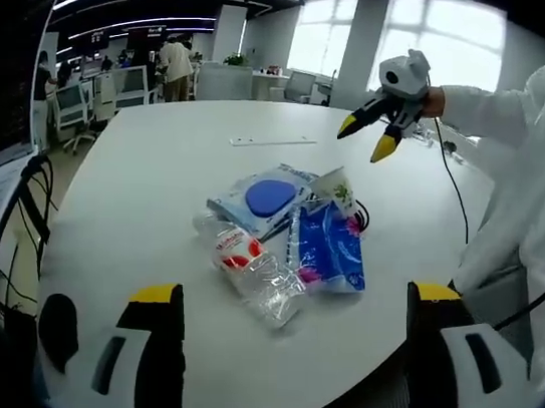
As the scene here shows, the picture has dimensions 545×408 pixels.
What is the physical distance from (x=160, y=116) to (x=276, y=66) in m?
3.402

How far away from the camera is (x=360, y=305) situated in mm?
239

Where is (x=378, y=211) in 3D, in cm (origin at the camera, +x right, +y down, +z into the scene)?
(22.9, 1.7, 41.7)

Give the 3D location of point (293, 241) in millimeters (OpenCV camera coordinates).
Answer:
(29, 52, 294)

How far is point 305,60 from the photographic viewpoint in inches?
138.96

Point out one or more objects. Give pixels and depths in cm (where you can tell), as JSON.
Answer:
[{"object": "round white table", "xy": [149, 185], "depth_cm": 36.9}, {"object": "clear bottle", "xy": [249, 266]}, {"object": "blue tissue pack", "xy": [329, 248], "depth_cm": 25.6}, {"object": "white power strip", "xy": [269, 139], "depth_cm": 63.3}, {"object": "paper cup", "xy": [331, 189], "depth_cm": 32.5}, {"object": "blue disc", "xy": [264, 195], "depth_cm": 37.4}]

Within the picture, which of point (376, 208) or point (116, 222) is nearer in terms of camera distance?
point (116, 222)

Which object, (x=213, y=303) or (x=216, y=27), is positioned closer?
(x=213, y=303)

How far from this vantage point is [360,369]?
16.7cm

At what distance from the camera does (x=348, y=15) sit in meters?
2.320

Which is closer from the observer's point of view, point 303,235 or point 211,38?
point 303,235

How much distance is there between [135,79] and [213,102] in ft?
5.655

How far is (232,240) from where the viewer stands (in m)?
0.232

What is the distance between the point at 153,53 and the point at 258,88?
1.954 metres

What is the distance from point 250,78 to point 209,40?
4.965 m

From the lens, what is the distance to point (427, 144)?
1135mm

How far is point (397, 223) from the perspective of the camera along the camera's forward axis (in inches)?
15.42

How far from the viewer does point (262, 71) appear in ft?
10.622
